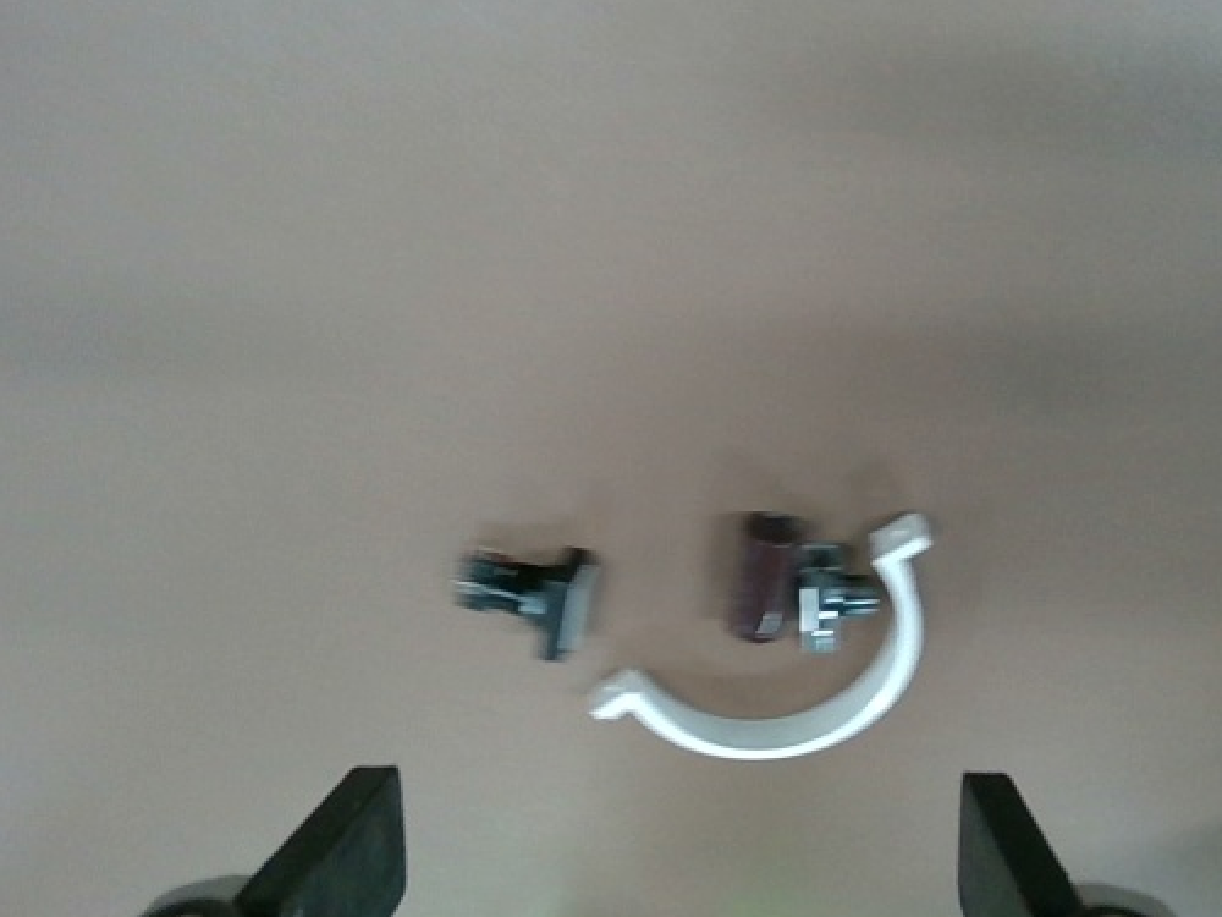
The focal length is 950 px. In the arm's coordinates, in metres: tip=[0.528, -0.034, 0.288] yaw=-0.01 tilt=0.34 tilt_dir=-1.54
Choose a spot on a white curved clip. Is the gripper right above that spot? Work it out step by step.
White curved clip: at (834, 722)
Going straight down, the gripper lands at: (706, 332)
Gap right in the image: about 0.062 m
Gap up in the image: about -0.220 m
Image right, in the arm's axes = (cos(yaw), sin(yaw)) = (cos(-0.01), sin(-0.01)) = (1.000, -0.010)
Image up, in the arm's axes = (-sin(yaw), cos(yaw)) = (0.010, 1.000)
Move = gap right * image right + gap up * image up = 0.062 * (1.000, -0.010) + (-0.220) * (0.010, 1.000) = (0.060, -0.221) m
Goal = tip + move = (0.528, -0.034) + (0.060, -0.221) = (0.588, -0.255) m
Distance to move = sqrt(0.060^2 + (-0.221)^2) = 0.229 m
Lined up (within 0.02 m)? 0.229 >= 0.02, so no
